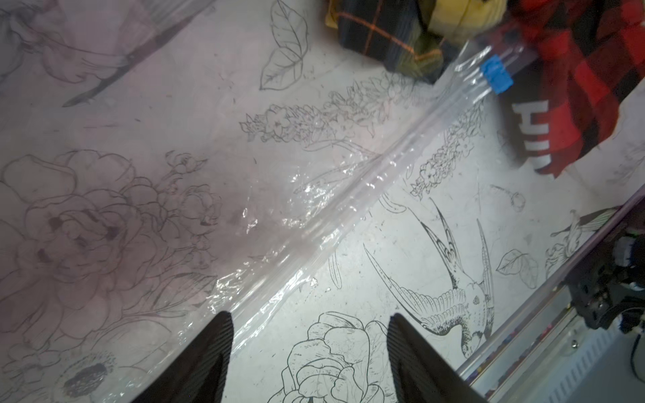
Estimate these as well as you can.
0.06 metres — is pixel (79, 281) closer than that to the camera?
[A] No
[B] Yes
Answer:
[A] No
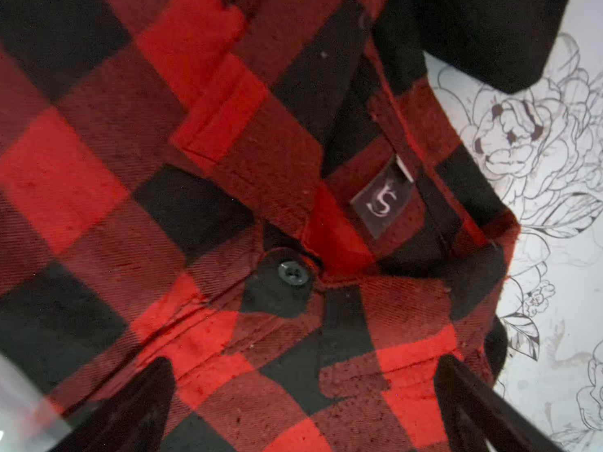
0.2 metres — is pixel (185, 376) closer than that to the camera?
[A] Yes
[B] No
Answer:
[A] Yes
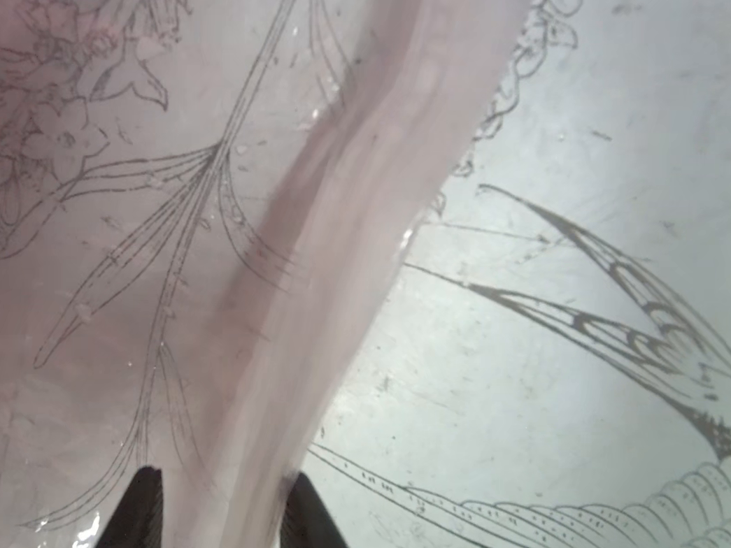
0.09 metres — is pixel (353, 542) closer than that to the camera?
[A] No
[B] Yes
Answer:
[A] No
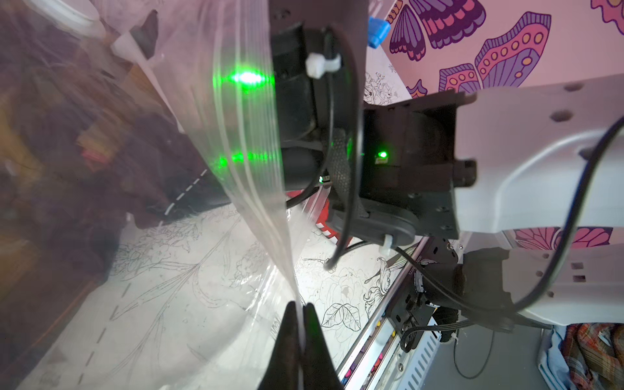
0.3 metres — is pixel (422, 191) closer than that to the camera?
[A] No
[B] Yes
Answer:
[B] Yes
